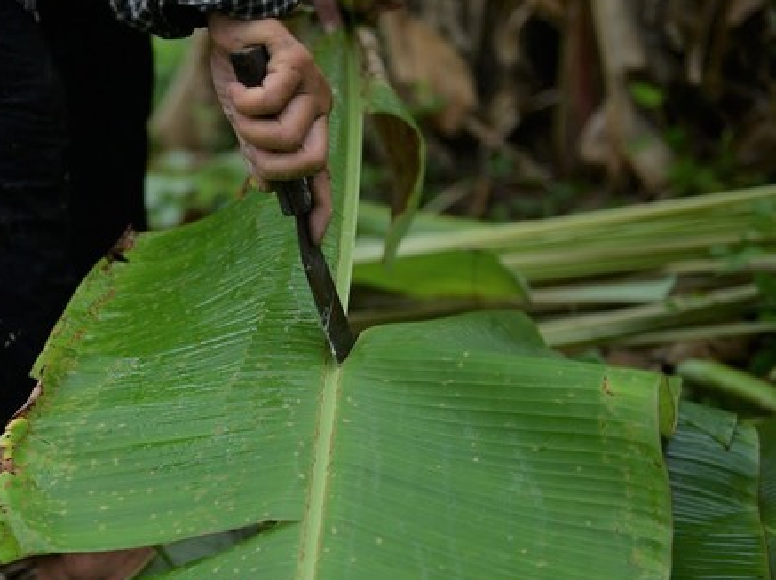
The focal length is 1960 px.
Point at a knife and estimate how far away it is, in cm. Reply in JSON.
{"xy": [299, 210], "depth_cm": 125.8}
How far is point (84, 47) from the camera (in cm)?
168.0
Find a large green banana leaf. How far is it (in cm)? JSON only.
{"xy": [338, 483], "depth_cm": 120.7}
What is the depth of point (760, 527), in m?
1.349
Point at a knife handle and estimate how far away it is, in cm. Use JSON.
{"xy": [253, 78], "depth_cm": 121.6}
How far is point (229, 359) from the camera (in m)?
1.324
